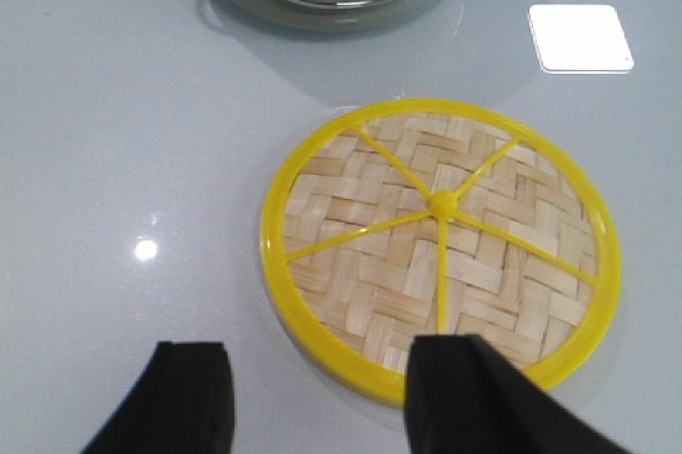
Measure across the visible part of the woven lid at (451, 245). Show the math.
Physical size ~ 21.9 cm
Endpoints: (264, 268), (612, 227)
Apparent size = sqrt((612 - 264)**2 + (268 - 227)**2) = 350 px
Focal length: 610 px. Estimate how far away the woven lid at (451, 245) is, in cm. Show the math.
Depth = focal length * physical size / apparent size = 610 * 21.9 / 350 = 38.2 cm
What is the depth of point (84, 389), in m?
0.352
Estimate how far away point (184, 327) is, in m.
0.372
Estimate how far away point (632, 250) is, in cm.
40.3
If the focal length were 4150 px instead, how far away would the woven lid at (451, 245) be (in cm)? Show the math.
Depth = focal length * physical size / apparent size = 4150 * 21.9 / 350 = 259.7 cm
